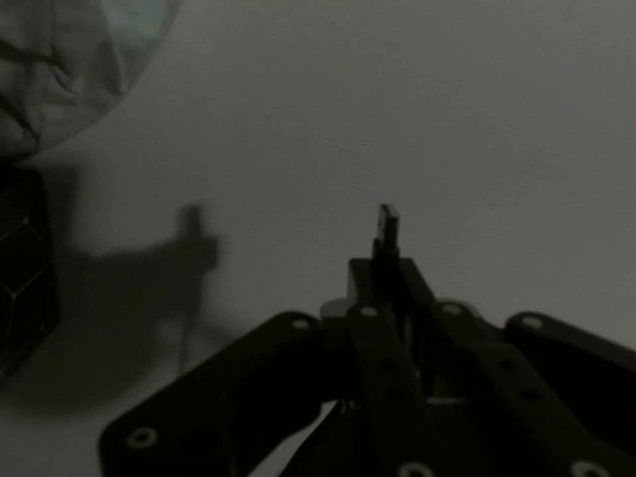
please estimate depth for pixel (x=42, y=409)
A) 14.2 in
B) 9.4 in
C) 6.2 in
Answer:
A
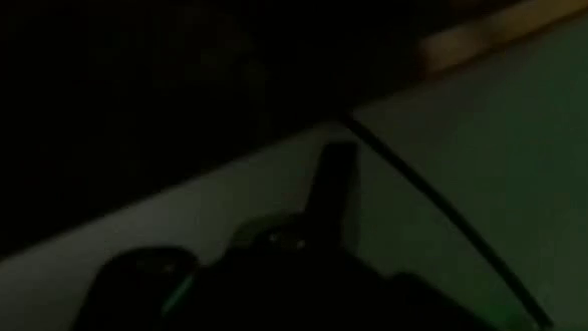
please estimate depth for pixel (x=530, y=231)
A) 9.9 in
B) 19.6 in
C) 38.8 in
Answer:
A
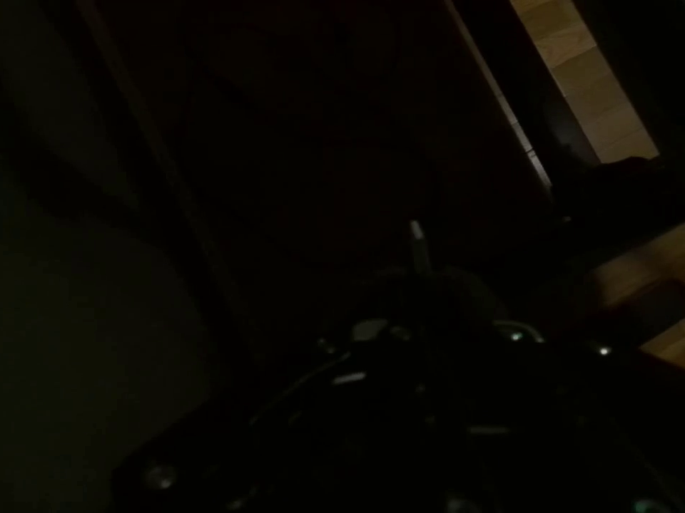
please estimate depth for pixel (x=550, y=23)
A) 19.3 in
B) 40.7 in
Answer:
B
